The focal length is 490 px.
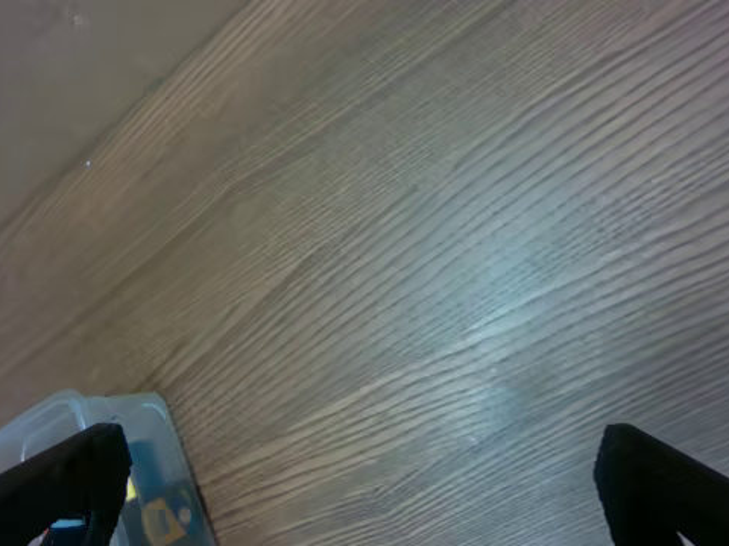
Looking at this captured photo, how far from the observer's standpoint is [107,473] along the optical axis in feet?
0.287

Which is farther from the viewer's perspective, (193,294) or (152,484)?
(193,294)

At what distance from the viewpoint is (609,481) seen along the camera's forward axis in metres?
0.091

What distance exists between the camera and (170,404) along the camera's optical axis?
1.530ft

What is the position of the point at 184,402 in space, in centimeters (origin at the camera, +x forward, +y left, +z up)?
(46.0, 17.0, -12.2)

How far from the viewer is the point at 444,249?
381 millimetres

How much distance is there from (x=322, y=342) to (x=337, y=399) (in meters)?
0.049

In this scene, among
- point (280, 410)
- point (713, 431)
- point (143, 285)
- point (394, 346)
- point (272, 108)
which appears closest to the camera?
point (713, 431)

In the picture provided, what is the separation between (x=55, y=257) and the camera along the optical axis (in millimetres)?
543

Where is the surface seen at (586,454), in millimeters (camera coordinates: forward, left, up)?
(333, -150, -122)

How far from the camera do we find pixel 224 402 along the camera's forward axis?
1.455 ft

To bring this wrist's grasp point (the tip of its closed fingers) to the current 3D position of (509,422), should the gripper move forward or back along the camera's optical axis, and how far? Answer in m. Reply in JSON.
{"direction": "forward", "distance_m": 0.258}

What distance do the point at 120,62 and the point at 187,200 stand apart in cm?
14.8

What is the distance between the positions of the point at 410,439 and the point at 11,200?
52.5cm

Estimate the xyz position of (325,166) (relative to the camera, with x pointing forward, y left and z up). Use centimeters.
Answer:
(42.6, 3.4, 9.3)

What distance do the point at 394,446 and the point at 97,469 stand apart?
0.322 metres

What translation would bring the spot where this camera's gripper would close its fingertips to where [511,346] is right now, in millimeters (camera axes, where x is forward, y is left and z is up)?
(262, -107, -19)

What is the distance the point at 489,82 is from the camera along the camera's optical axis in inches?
14.93

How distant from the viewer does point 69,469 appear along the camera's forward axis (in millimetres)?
77

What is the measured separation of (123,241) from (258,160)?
177 mm

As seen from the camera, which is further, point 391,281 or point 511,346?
point 391,281

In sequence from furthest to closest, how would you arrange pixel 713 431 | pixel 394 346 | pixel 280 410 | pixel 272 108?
pixel 272 108 → pixel 280 410 → pixel 394 346 → pixel 713 431

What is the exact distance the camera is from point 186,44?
1.587 feet

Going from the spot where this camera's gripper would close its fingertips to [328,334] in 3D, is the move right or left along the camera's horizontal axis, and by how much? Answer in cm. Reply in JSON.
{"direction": "left", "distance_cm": 2.8}

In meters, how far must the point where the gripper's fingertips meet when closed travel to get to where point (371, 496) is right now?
0.323

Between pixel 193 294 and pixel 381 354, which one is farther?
pixel 193 294

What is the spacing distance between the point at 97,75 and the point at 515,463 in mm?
506
